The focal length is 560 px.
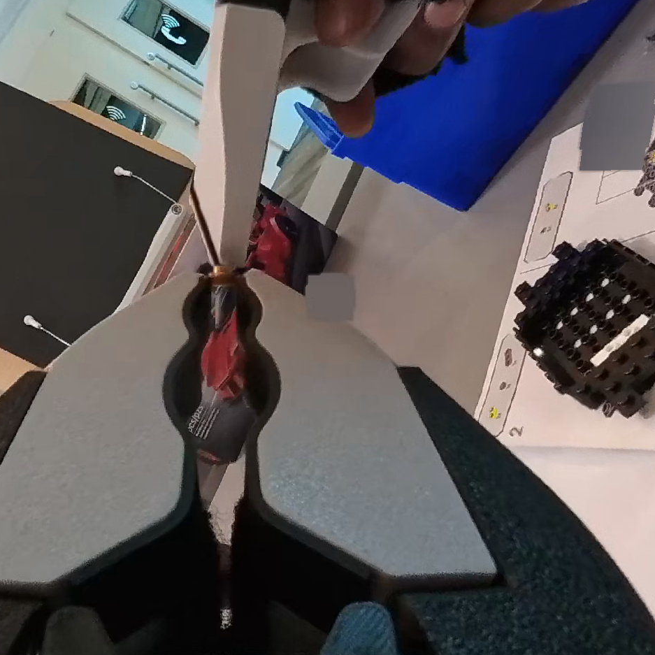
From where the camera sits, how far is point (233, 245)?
127mm

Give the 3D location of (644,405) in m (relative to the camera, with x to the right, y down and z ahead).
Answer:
(0.101, 0.025, 0.213)

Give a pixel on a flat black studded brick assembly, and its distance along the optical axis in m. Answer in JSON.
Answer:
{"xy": [609, 341], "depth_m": 0.239}

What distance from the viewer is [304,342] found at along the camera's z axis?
103mm

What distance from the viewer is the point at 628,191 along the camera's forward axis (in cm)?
28.1

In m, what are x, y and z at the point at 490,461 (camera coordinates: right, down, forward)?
(0.021, 0.018, 0.084)

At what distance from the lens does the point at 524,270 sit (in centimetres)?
31.4

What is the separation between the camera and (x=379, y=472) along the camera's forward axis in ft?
0.262

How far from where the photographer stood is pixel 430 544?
0.072 metres

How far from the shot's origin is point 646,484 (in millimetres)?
204

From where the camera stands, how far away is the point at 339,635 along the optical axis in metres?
0.060
